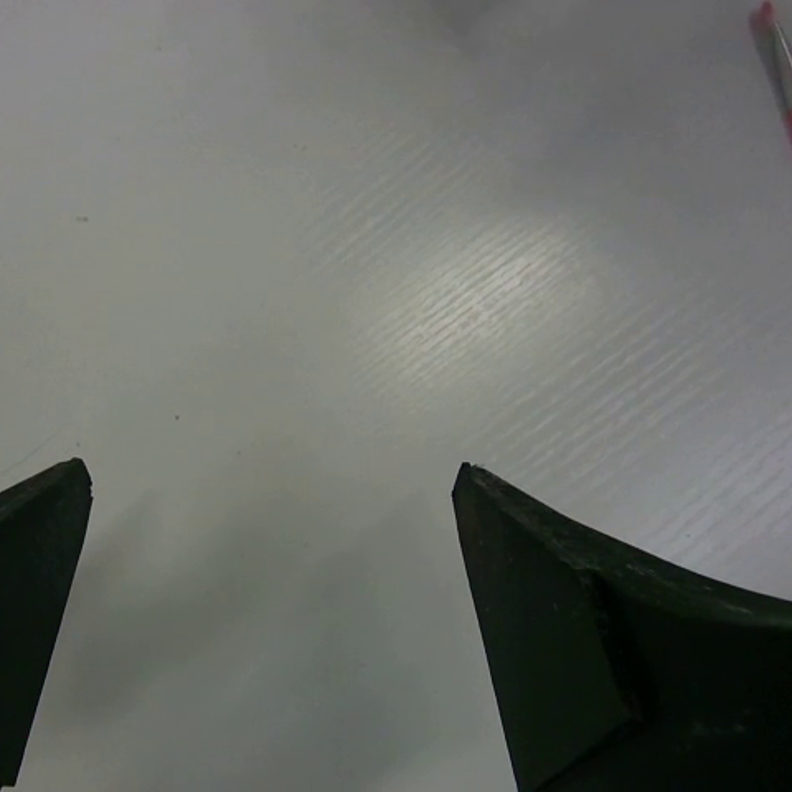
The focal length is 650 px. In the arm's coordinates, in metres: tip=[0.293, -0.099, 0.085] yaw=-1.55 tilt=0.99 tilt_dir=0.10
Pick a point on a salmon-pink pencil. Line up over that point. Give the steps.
Salmon-pink pencil: pixel (791, 83)
Spot straight below the gripper: (309, 475)
Offset right in the image ≈ 0.169 m
Offset up in the image ≈ 0.132 m
Image right, in the arm's axes = (cos(yaw), sin(yaw)) = (cos(-1.55), sin(-1.55)) = (0.021, -1.000)
Image up, in the arm's axes = (-sin(yaw), cos(yaw)) = (1.000, 0.021)
Move = offset right × image right + offset up × image up = 0.169 × (0.021, -1.000) + 0.132 × (1.000, 0.021) = (0.136, -0.166) m
Target = tip + move = (0.293, -0.099) + (0.136, -0.166) = (0.429, -0.265) m
Length of the move = √(0.136² + (-0.166)²) = 0.215 m
Lined up already (within 0.02 m)? 0.215 ≥ 0.02, so no
